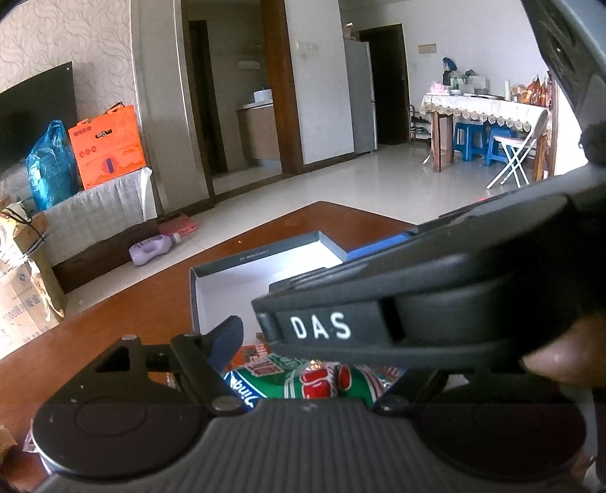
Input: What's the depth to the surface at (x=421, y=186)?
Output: 2.06 m
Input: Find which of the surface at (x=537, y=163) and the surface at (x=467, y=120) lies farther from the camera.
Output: The surface at (x=467, y=120)
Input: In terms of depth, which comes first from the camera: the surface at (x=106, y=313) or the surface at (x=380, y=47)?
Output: The surface at (x=106, y=313)
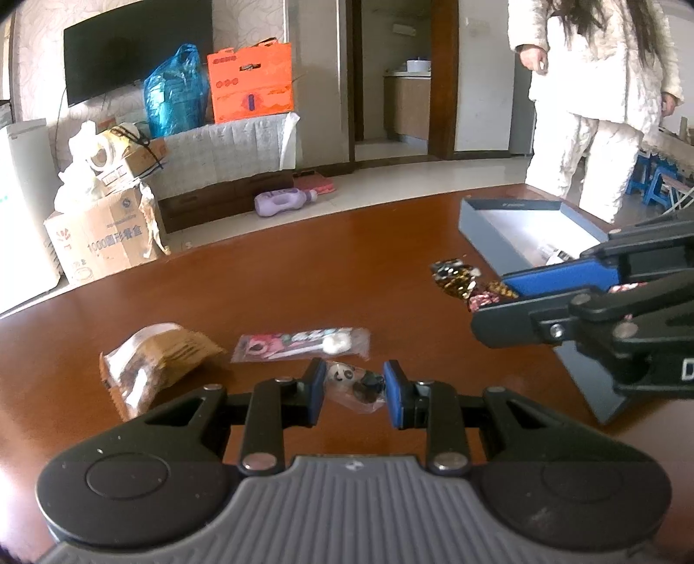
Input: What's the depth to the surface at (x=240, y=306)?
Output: 0.27 m
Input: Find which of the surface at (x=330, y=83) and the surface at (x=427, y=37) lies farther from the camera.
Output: The surface at (x=427, y=37)
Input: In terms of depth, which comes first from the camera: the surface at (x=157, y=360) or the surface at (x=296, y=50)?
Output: The surface at (x=157, y=360)
